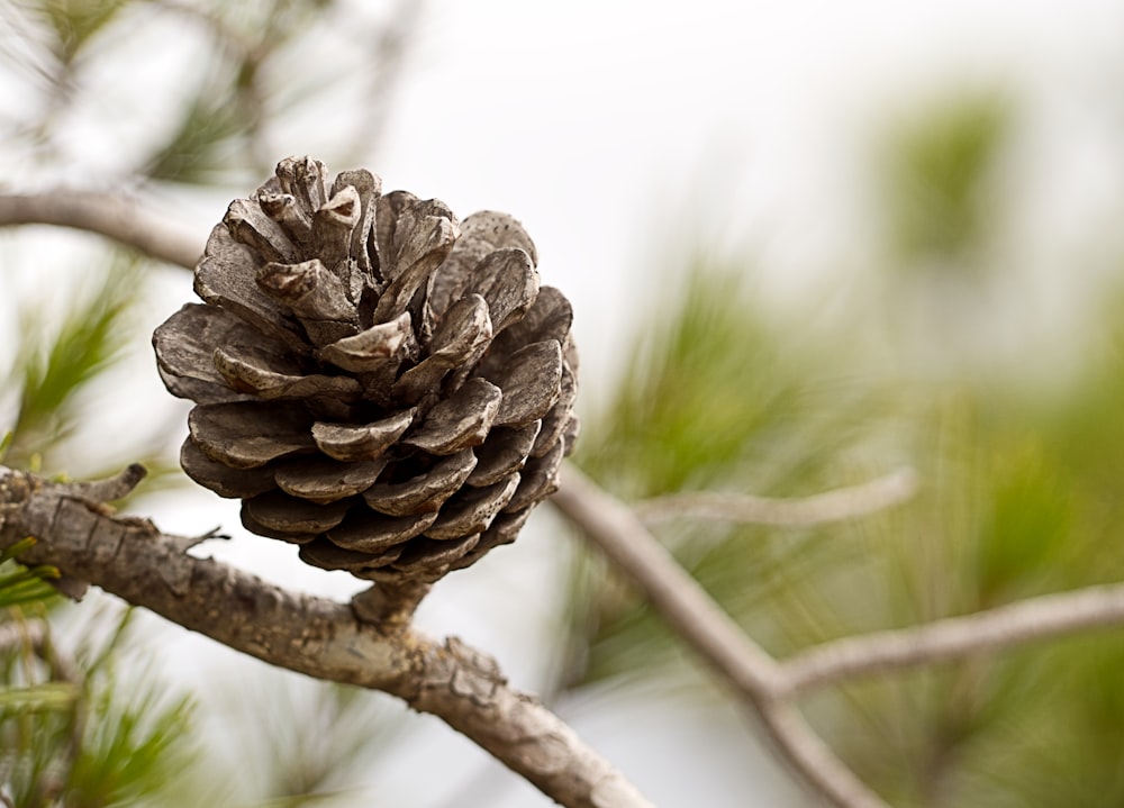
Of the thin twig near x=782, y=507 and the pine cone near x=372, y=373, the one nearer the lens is the pine cone.
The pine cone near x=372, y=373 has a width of six centimetres.
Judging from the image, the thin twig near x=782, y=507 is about seven centimetres long.
